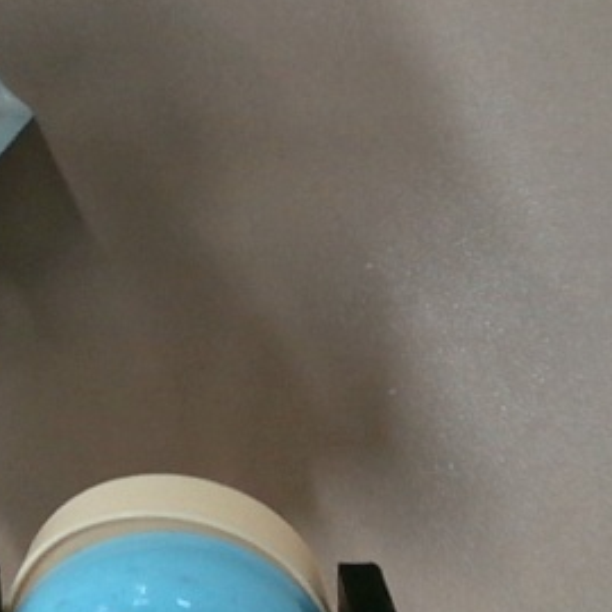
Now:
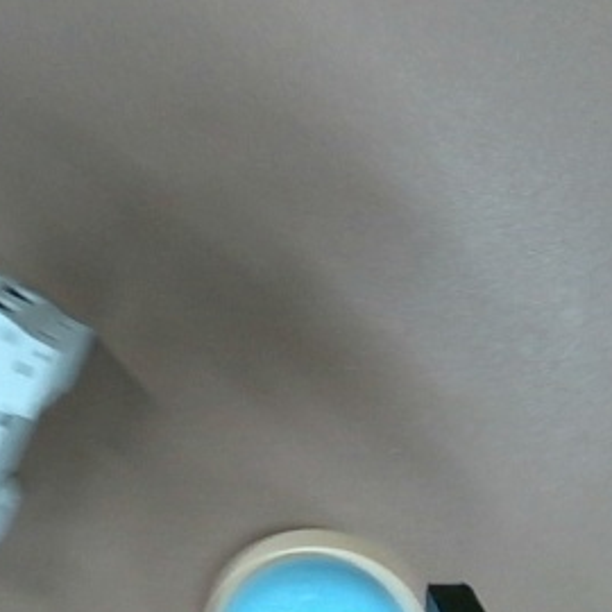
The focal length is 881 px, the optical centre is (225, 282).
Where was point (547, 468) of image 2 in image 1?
[574, 466]
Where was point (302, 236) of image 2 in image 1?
[357, 67]
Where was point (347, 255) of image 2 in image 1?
[410, 110]
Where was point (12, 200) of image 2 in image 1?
out of view
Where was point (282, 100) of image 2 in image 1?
out of view
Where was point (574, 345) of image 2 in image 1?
out of view
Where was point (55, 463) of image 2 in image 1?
out of view
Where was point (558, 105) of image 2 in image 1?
out of view
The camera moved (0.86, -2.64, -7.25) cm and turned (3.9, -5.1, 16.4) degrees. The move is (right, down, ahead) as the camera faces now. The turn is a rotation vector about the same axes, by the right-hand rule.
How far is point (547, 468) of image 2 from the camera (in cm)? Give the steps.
Match in image 1: (574, 466)
Lens distortion: small
With the camera's turn undone = (574, 466) rotated by (-3.9, 5.1, -16.4) degrees = (722, 414)
Disparity in x = 722 - 547 = 175 px
Pixels from centre = 722 - 225 = 497 px
Depth = (focal length * move right - pixels from centre * move ahead) / disparity = (881 * 0.86 - 497 * (-7.25)) / 175 = (757.66 - (-3603.25)) / 175 = 4360.91 / 175 = 24.9 cm
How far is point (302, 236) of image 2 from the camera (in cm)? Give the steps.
Match in image 1: (357, 67)
Lens distortion: small
With the camera's turn undone = (357, 67) rotated by (-3.9, 5.1, -16.4) degrees = (377, 87)
Disparity in y = 87 - 236 = -149 px
Pixels from centre = 87 - 282 = -195 px
Depth = (focal length * move down - pixels from centre * move ahead) / disparity = (881 * (-2.64) - (-195) * (-7.25)) / (-149) = (-2325.84 - 1413.75) / (-149) = -3739.59 / (-149) = 25.1 cm
